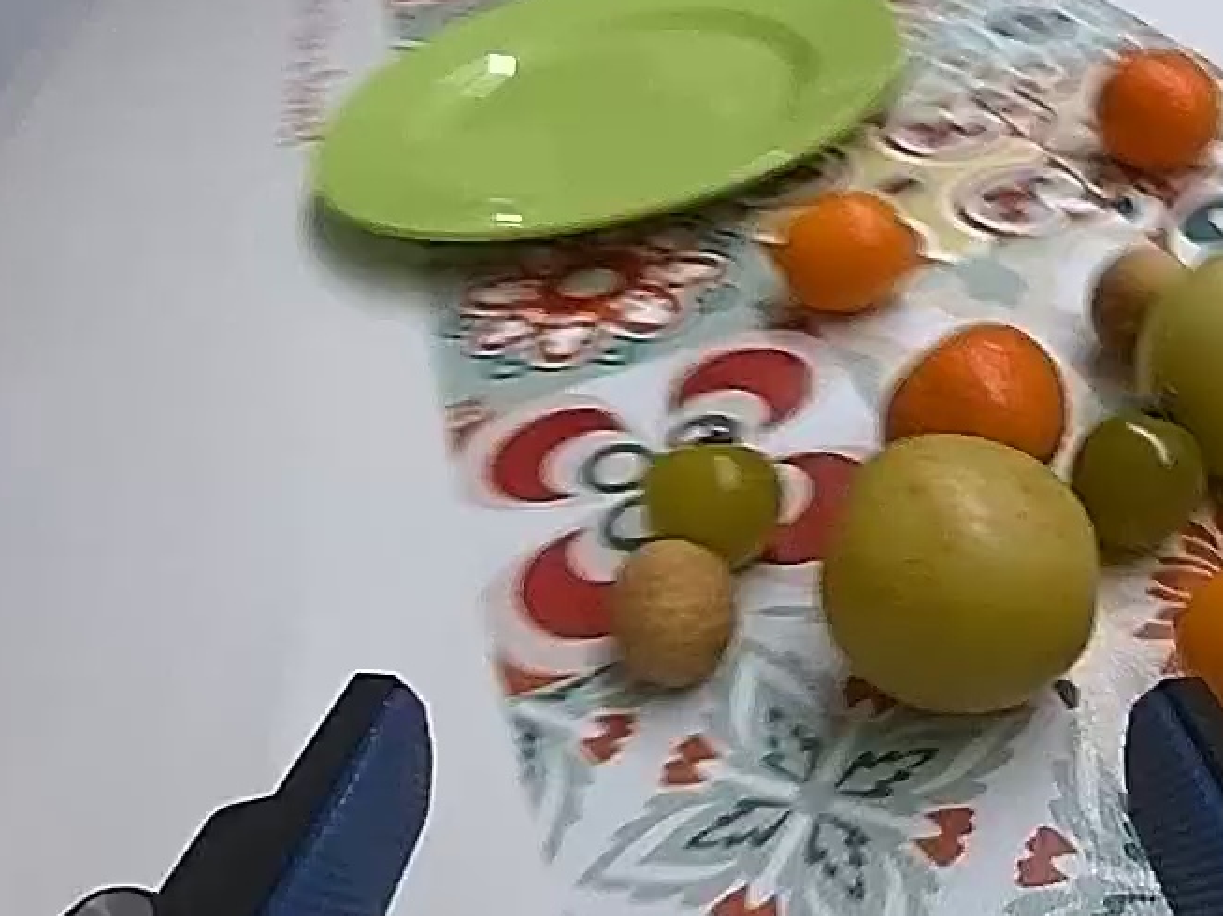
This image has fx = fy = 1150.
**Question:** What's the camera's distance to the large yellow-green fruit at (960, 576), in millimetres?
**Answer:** 179 millimetres

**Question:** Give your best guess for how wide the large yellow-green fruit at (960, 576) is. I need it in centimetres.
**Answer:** 4.6 centimetres

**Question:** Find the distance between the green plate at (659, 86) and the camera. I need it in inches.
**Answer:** 16.7 inches

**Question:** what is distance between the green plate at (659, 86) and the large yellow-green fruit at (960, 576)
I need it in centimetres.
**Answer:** 29.3 centimetres

